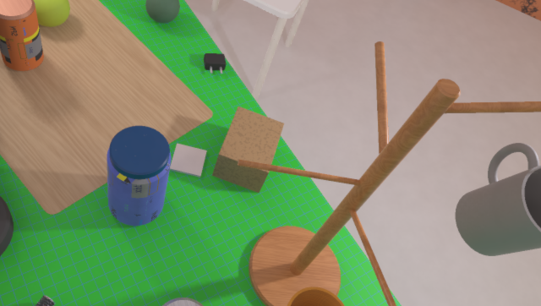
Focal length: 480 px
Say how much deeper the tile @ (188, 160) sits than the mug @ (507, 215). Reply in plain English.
29.9 cm behind.
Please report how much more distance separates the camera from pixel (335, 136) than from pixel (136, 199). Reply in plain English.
Roughly 132.3 cm.
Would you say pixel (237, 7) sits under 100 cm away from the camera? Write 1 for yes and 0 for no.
0
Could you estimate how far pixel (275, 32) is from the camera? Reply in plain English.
Looks like 165.5 cm.
